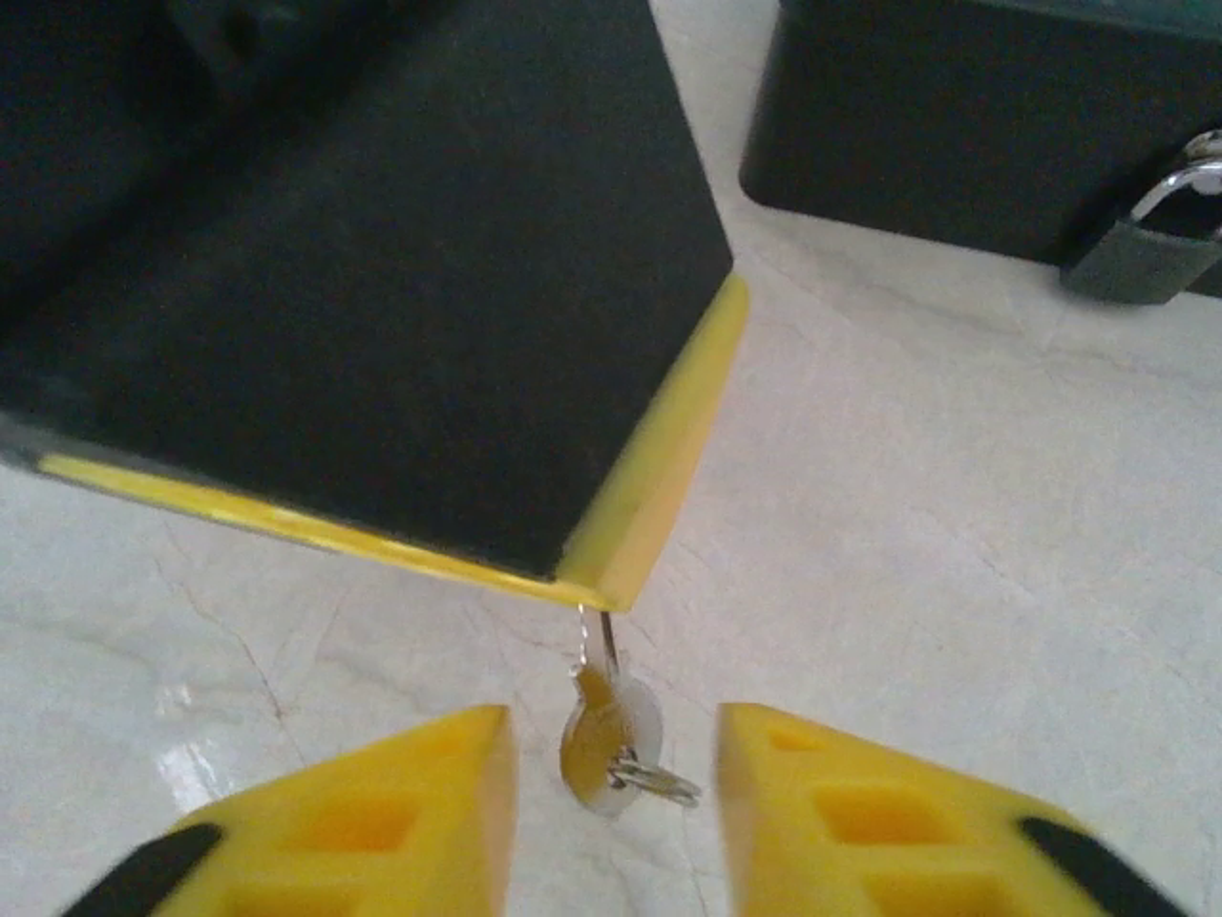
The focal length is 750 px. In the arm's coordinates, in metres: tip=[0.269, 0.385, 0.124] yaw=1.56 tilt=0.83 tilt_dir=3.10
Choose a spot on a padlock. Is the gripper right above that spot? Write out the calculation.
Padlock: at (1138, 266)
Going straight down, the gripper lands at: (600, 750)
Offset right in the image ≈ 0.156 m
Offset up in the image ≈ 0.129 m
Image right, in the arm's axes = (cos(yaw), sin(yaw)) = (cos(1.56), sin(1.56)) = (0.011, 1.000)
Image up, in the arm's axes = (-sin(yaw), cos(yaw)) = (-1.000, 0.011)
Move = offset right × image right + offset up × image up = 0.156 × (0.011, 1.000) + 0.129 × (-1.000, 0.011) = (-0.127, 0.157) m
Target = tip + move = (0.269, 0.385) + (-0.127, 0.157) = (0.142, 0.542) m
Distance to move = √((-0.127)² + 0.157²) = 0.202 m
Lined up (within 0.02 m)? 0.202 ≥ 0.02, so no
